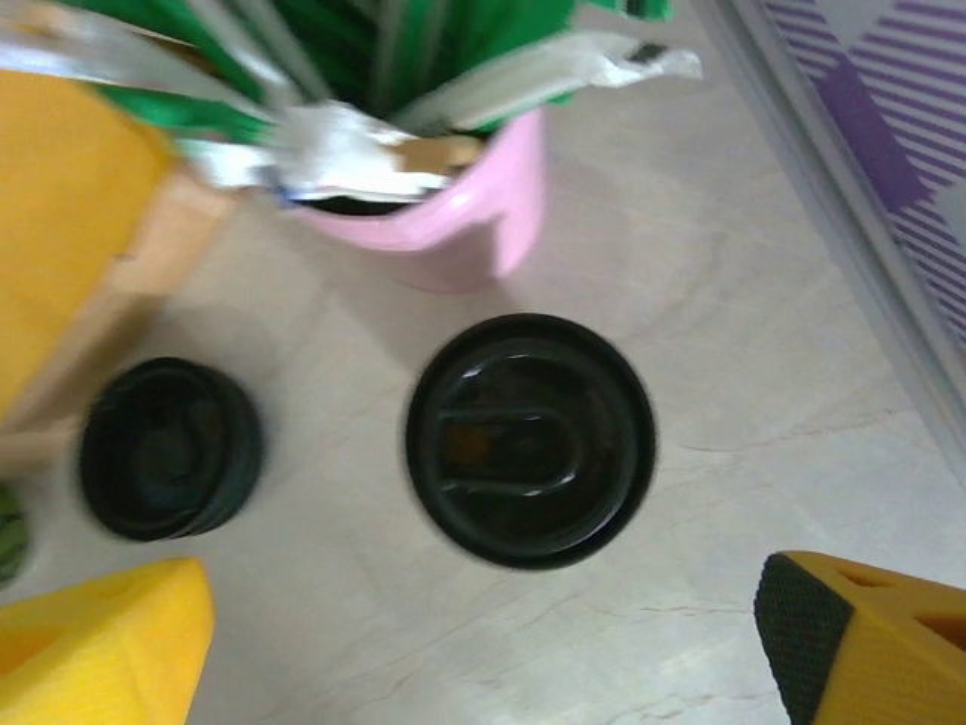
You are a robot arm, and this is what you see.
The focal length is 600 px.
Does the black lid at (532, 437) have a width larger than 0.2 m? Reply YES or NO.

NO.

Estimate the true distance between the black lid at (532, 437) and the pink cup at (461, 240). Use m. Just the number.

0.075

